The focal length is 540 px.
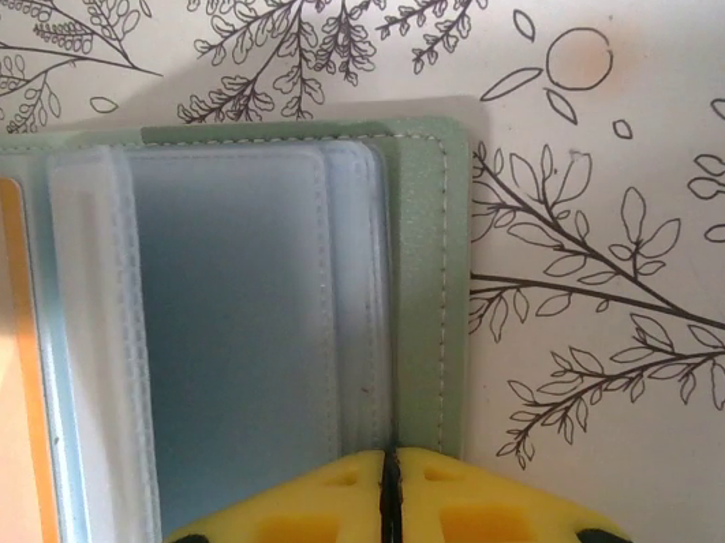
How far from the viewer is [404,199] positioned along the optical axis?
3.32 inches

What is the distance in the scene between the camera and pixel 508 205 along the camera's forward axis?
0.081 m

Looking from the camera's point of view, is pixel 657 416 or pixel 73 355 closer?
pixel 657 416

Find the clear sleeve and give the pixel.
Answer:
[243,325]

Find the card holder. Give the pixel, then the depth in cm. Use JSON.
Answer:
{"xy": [428, 284], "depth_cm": 8.6}

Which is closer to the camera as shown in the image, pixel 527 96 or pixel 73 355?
pixel 527 96

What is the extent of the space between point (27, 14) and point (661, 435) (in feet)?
0.454

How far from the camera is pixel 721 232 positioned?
0.072m

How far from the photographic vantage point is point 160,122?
0.101m

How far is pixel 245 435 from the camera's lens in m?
0.096

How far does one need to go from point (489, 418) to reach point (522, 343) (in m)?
0.014

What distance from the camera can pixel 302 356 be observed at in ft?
0.294

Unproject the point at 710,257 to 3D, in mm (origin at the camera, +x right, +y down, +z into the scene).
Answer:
(49, -2, 73)

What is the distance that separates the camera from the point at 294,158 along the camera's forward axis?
0.085 m

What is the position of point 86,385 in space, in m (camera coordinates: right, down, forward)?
(-0.053, 0.022, 0.104)

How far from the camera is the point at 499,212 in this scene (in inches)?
3.23

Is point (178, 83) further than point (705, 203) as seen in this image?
Yes
